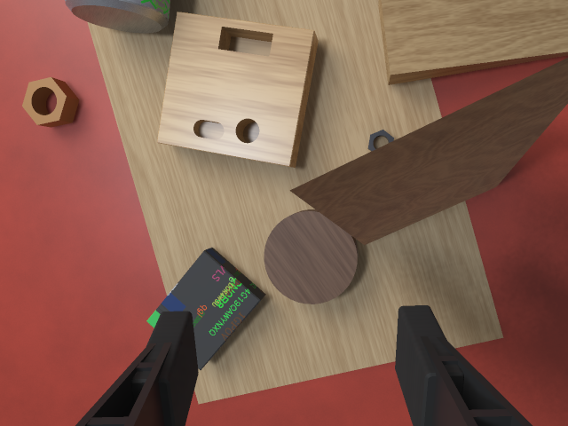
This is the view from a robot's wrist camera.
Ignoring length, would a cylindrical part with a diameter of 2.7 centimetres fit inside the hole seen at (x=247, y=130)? no
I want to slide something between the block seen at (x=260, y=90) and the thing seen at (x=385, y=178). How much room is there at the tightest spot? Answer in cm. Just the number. 3.2
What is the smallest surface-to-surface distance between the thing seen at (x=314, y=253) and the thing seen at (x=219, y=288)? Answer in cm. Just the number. 1.5
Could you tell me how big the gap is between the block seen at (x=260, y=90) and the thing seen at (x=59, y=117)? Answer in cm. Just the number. 7.9
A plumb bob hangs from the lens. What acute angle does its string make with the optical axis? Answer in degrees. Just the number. 10
